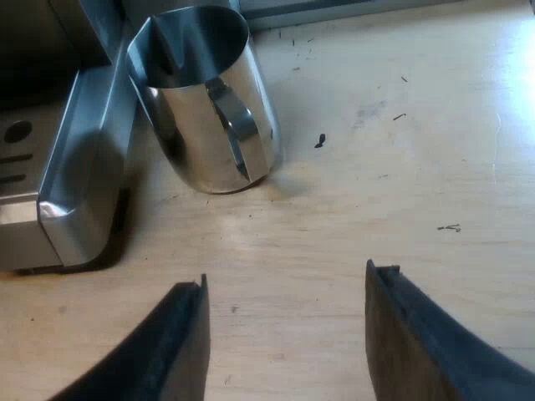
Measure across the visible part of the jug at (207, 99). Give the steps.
Actual span ≈ 6.9 cm
Opposite edges: (149, 117), (262, 83)
Apparent span = √((262 − 149)² + (117 − 83)²) = 118 px
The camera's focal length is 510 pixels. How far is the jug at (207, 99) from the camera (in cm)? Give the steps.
Distance = focal length × actual span / apparent span = 510 × 6.9 / 118 = 29.8 cm
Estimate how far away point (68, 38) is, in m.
0.34
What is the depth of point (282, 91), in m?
0.39
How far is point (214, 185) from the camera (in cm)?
33.2
